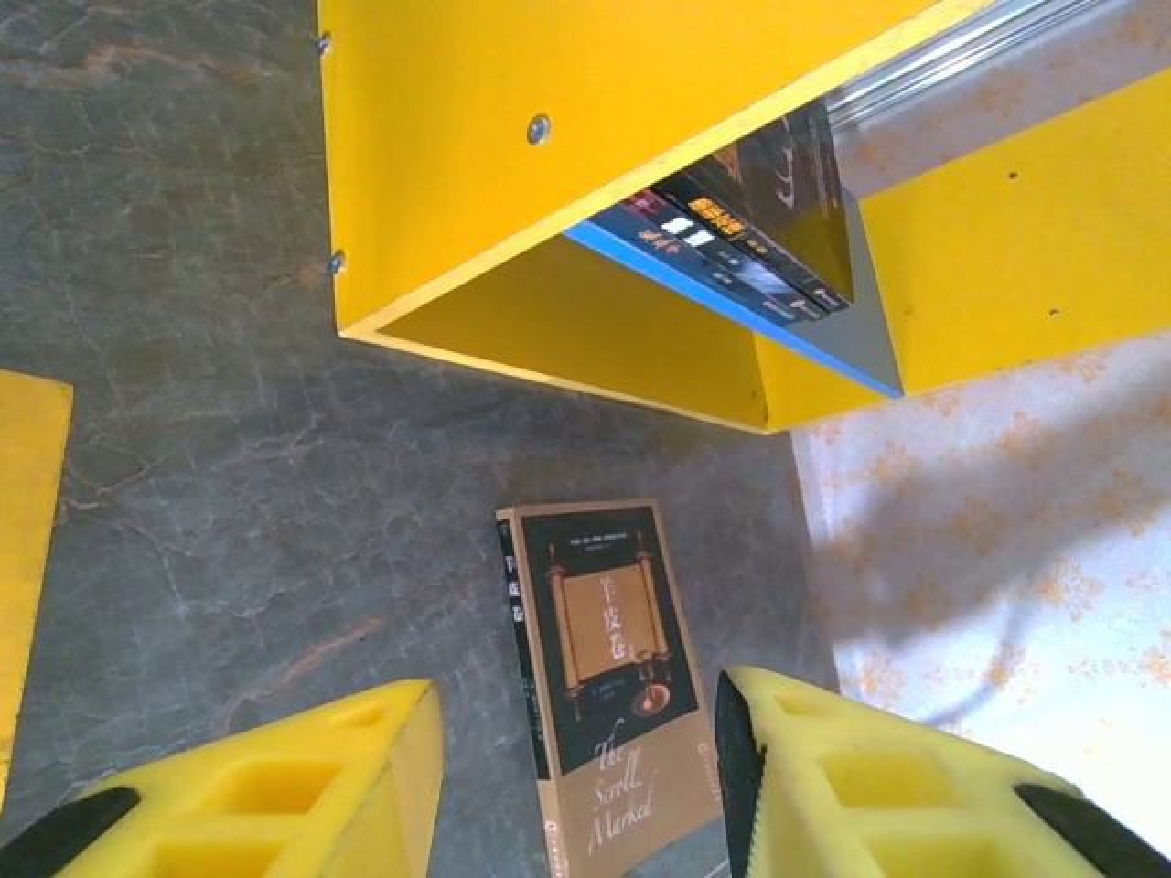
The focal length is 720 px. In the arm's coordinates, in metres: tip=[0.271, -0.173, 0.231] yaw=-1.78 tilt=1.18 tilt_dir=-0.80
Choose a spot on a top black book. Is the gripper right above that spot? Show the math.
Top black book: at (765, 191)
Where the gripper would land: (6, 739)
Gap right in the picture ≈ 0.169 m
Gap up in the picture ≈ 0.228 m
Picture right, in the arm's axes = (cos(yaw), sin(yaw)) = (cos(-1.78), sin(-1.78)) = (-0.208, -0.978)
Picture up, in the arm's axes = (-sin(yaw), cos(yaw)) = (0.978, -0.208)
Move = gap right × picture right + gap up × picture up = 0.169 × (-0.208, -0.978) + 0.228 × (0.978, -0.208) = (0.188, -0.213) m
New position = tip + move = (0.271, -0.173) + (0.188, -0.213) = (0.459, -0.386) m
Length of the move = √(0.188² + (-0.213)²) = 0.284 m
Lined up (within 0.02 m)? 0.284 ≥ 0.02, so no
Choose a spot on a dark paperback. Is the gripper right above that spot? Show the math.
Dark paperback: at (624, 745)
Where the gripper would land: (6, 739)
Gap right in the picture ≈ 0.301 m
Gap up in the picture ≈ 0.004 m
Picture right, in the arm's axes = (cos(yaw), sin(yaw)) = (cos(-1.78), sin(-1.78)) = (-0.208, -0.978)
Picture up, in the arm's axes = (-sin(yaw), cos(yaw)) = (0.978, -0.208)
Move = gap right × picture right + gap up × picture up = 0.301 × (-0.208, -0.978) + 0.004 × (0.978, -0.208) = (-0.059, -0.295) m
New position = tip + move = (0.271, -0.173) + (-0.059, -0.295) = (0.212, -0.468) m
Length of the move = √((-0.059)² + (-0.295)²) = 0.301 m
Lined up (within 0.02 m)? 0.301 ≥ 0.02, so no
